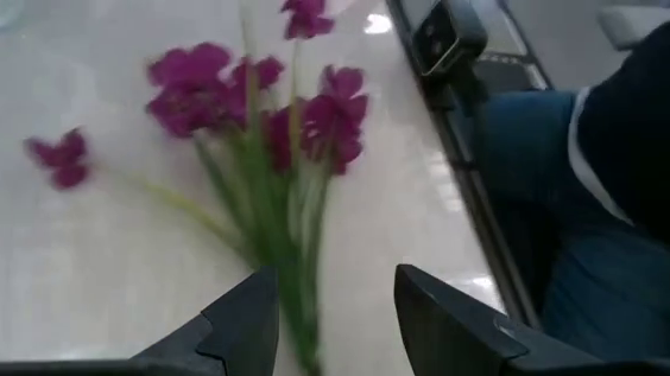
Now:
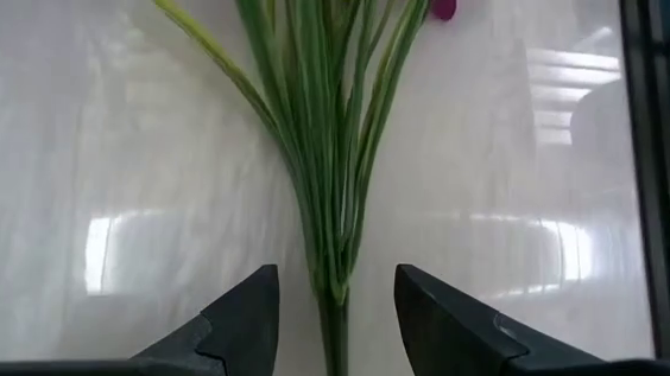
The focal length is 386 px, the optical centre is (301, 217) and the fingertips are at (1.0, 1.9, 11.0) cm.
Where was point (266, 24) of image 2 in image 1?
[236, 200]
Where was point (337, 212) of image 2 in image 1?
[302, 306]
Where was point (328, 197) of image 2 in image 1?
[295, 296]
